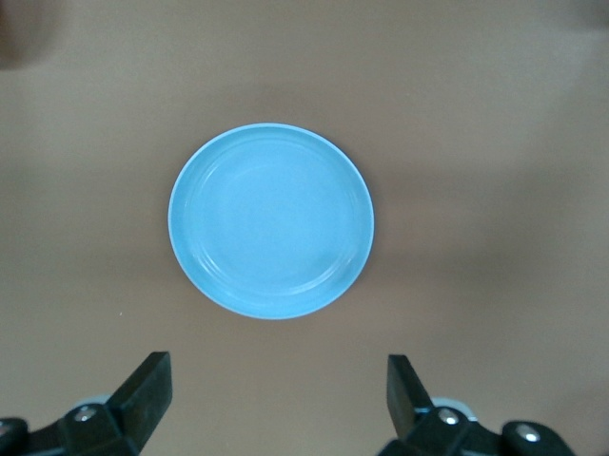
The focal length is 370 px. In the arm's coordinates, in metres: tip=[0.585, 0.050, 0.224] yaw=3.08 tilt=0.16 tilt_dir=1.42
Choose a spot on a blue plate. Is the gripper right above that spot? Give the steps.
Blue plate: at (272, 219)
Spot straight below the gripper: (297, 227)
Gap right in the image ≈ -0.025 m
Gap up in the image ≈ 0.009 m
Image right, in the arm's axes = (cos(yaw), sin(yaw)) = (cos(3.08), sin(3.08)) = (-0.998, 0.062)
Image up, in the arm's axes = (-sin(yaw), cos(yaw)) = (-0.062, -0.998)
Move = gap right · image right + gap up · image up = -0.025 · (-0.998, 0.062) + 0.009 · (-0.062, -0.998) = (0.024, -0.011) m
New position = tip + move = (0.585, 0.050) + (0.024, -0.011) = (0.609, 0.039) m
Distance to move = √(0.024² + (-0.011)²) = 0.026 m
Lined up (within 0.02 m)? 0.026 ≥ 0.02, so no
